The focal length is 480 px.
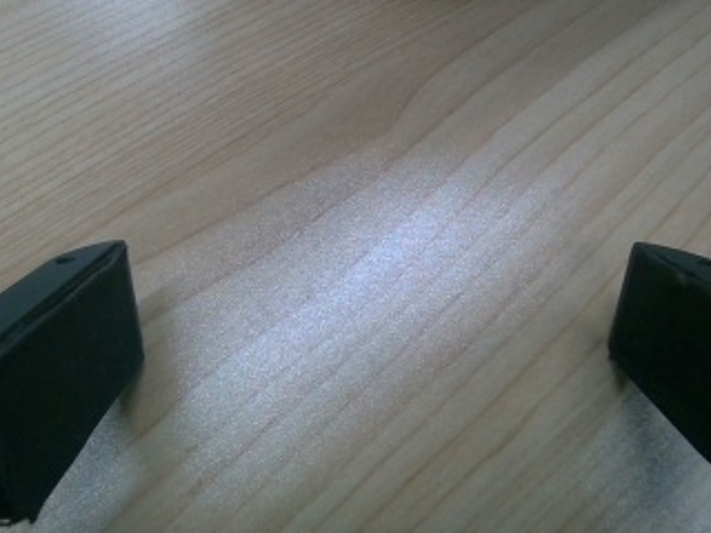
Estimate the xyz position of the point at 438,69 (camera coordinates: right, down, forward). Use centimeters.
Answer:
(2.2, -5.1, 12.6)

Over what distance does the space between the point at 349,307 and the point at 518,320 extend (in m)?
0.035

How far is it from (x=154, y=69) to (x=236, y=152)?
0.114ft

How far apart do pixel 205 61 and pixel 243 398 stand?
8.7cm

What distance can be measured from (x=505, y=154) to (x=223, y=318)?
2.99 inches

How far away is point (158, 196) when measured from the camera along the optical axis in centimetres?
11.0

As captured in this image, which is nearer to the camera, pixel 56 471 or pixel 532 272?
pixel 56 471

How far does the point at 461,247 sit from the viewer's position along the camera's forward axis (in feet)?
0.352

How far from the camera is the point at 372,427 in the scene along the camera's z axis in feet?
0.304

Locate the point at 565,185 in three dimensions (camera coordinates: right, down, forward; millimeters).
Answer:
(49, -19, 114)

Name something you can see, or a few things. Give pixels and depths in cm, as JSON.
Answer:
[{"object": "light wooden worktop", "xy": [407, 276], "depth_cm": 10.4}]

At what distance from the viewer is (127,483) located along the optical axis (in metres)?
0.087

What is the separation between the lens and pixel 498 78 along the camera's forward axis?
4.96 inches

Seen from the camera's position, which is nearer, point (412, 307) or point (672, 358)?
point (672, 358)

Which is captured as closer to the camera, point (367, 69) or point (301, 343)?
point (301, 343)

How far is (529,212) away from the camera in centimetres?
11.1

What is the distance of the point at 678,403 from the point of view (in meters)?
0.075

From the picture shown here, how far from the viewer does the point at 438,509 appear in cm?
8.8
